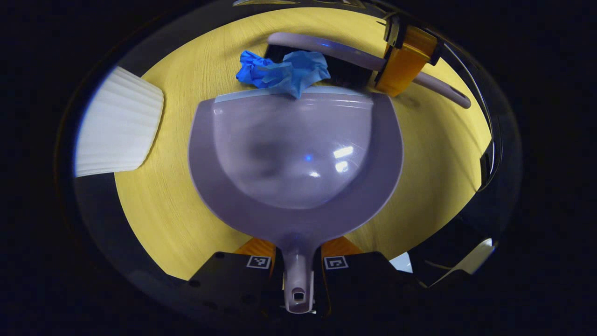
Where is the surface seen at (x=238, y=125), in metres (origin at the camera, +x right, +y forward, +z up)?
(-0.055, 0.126, 0.048)

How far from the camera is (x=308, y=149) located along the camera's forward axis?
12.9cm

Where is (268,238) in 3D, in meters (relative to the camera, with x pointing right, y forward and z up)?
(-0.022, 0.102, -0.059)

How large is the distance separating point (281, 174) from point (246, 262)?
0.281 feet

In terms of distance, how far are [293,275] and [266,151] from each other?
0.116m

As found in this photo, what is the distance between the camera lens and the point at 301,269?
8.3 centimetres

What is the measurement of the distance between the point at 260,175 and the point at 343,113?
9.9cm

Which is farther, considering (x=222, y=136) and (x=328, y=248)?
(x=222, y=136)

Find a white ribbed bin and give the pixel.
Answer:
[116,128]

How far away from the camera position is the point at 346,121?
124 mm

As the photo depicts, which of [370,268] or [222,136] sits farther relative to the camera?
[222,136]

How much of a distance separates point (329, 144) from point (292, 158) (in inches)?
1.43

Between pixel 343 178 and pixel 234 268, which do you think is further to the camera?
pixel 343 178

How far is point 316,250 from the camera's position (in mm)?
93

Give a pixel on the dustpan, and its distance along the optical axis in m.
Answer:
(298, 158), 0.129 m

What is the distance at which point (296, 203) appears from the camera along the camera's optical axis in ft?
0.421

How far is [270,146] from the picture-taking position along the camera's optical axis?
5.06 inches

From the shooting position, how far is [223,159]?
0.128 metres

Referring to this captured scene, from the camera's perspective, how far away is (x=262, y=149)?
0.129 metres
